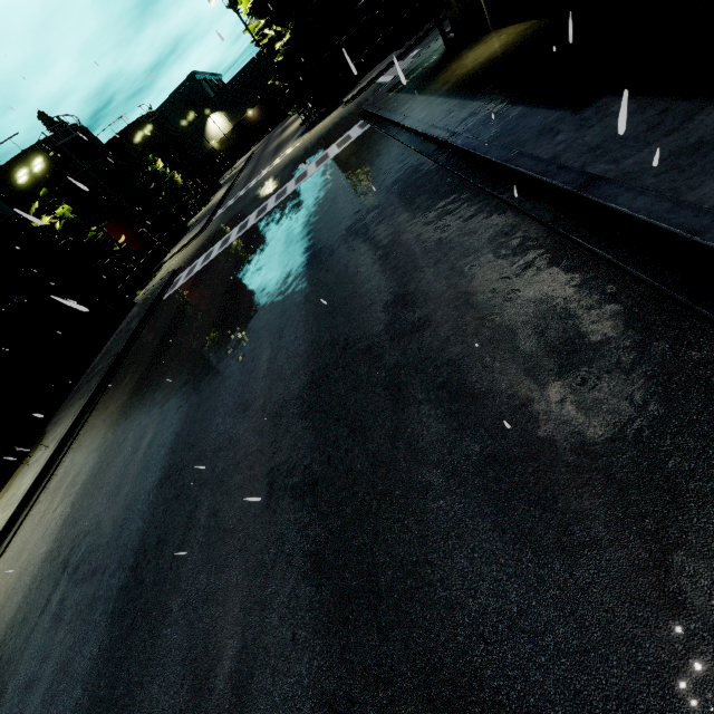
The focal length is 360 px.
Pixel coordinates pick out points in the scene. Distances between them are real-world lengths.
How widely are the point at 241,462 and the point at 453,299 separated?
13.4ft

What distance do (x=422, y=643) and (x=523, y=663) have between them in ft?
2.40

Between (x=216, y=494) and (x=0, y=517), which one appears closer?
(x=216, y=494)

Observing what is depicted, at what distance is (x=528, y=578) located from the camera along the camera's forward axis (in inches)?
102

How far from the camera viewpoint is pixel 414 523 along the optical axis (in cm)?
334

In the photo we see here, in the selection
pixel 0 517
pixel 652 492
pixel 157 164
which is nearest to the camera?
pixel 652 492

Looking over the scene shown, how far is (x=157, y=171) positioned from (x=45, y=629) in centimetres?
5375

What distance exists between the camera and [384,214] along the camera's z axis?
28.3 feet

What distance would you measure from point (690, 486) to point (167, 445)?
8.24 metres

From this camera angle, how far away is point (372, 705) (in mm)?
2652

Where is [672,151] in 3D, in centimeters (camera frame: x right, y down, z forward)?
(353, -231, 400)

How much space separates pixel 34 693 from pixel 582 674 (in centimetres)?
722

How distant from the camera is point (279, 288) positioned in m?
9.77

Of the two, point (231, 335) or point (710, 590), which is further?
point (231, 335)

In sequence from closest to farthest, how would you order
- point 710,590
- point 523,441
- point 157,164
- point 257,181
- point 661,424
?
point 710,590
point 661,424
point 523,441
point 257,181
point 157,164

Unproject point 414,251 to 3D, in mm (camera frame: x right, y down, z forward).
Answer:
(1062, -1950, 6602)

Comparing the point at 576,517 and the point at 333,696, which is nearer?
the point at 576,517

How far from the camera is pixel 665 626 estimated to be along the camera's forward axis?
2.07 metres

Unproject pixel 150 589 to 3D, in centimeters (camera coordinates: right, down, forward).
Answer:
(-290, 326, 500)

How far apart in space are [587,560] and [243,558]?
365 centimetres

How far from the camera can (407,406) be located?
4301 millimetres

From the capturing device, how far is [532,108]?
681 cm

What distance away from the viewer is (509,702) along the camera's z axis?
224 centimetres
